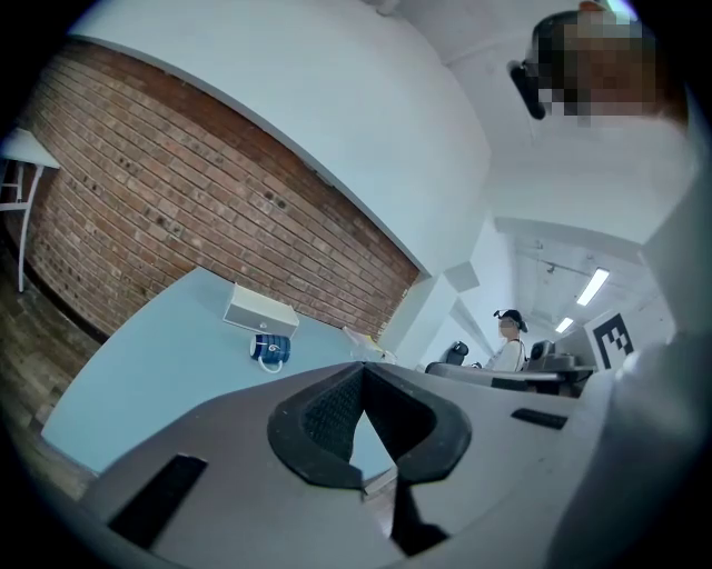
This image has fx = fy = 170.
- Assess if the point at (x=398, y=225) is at a larger distance from the camera than the point at (x=266, y=327). Write 1 for yes and 0 for no.
= 1
- Which has the larger depth value, the mug or the point at (x=260, y=271)?
= point at (x=260, y=271)
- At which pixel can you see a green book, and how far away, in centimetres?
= no green book in this image
